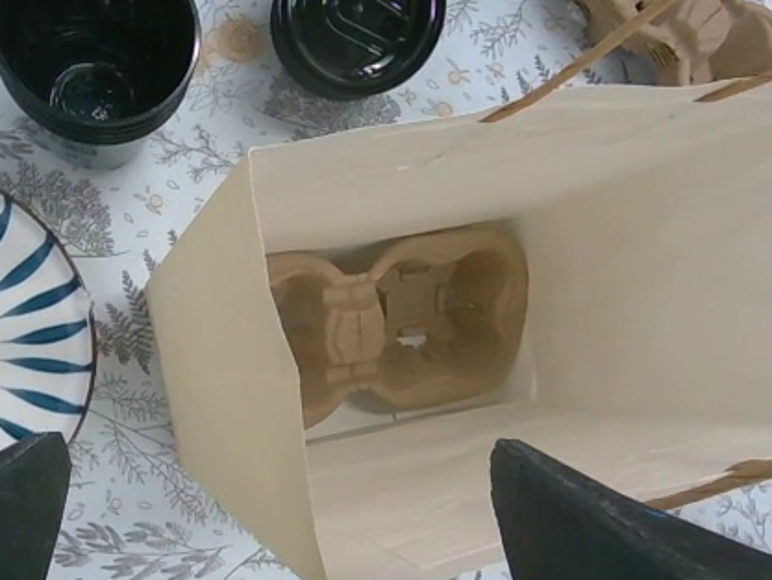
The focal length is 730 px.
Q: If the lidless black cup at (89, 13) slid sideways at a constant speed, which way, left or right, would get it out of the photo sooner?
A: Left.
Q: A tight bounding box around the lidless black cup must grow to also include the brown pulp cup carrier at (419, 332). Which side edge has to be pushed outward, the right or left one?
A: Right.
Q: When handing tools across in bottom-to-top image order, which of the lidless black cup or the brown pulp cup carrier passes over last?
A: The lidless black cup.
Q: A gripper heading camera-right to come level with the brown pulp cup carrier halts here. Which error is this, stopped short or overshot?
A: Stopped short.
